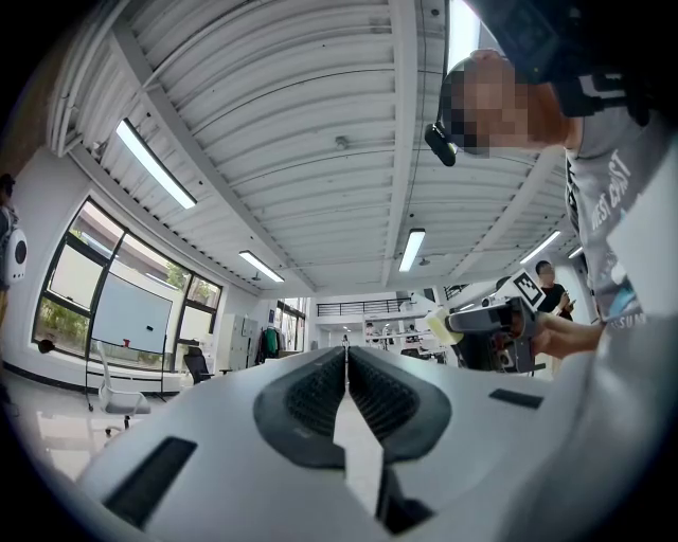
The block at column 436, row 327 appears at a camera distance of 20 cm.
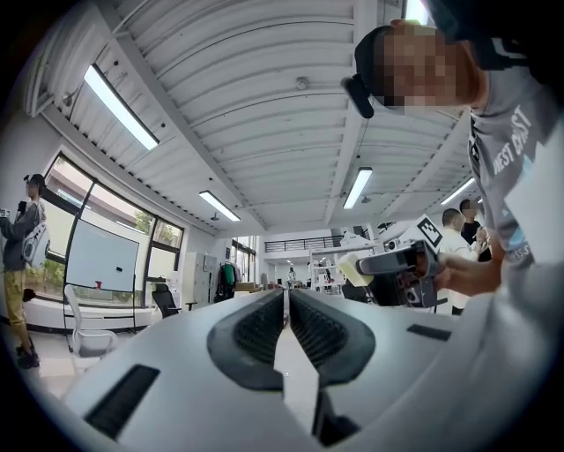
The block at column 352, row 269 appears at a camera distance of 18 cm.
